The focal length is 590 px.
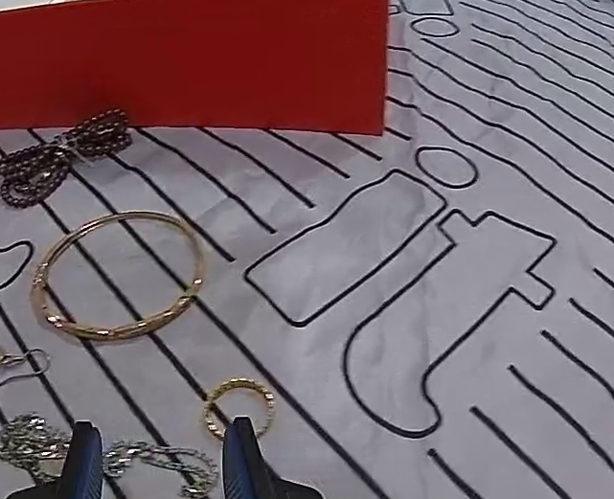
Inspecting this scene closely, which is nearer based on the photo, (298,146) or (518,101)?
(298,146)

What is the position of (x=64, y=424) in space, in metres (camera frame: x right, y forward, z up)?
(-0.072, 0.162, -0.053)

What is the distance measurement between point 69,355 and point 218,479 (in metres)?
0.07

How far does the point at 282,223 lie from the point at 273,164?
3.2 centimetres

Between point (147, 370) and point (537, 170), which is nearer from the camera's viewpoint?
point (147, 370)

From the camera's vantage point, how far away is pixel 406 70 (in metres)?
0.28

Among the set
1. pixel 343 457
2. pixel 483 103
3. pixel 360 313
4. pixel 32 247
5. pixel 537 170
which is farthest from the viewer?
pixel 483 103

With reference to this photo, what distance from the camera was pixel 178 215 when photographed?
0.710 feet

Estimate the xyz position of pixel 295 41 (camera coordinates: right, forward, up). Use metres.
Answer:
(-0.002, 0.214, 0.078)

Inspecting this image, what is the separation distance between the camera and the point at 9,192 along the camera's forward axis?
23.0 cm

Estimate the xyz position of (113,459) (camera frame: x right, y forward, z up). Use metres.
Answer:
(-0.054, 0.156, -0.060)

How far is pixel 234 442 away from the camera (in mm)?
111

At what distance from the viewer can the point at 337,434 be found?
0.531 ft

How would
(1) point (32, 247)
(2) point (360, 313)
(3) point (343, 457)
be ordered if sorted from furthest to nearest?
(1) point (32, 247), (2) point (360, 313), (3) point (343, 457)

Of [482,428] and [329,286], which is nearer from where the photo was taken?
[482,428]

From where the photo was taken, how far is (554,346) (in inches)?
7.00

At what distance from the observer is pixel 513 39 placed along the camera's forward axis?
296 millimetres

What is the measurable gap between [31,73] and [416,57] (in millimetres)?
183

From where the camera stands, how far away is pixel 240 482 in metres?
0.10

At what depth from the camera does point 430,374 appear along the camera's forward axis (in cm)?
17.3

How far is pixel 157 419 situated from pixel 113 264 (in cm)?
6.3

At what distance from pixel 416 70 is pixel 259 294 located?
0.15 m

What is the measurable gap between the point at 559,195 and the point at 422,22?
139 millimetres
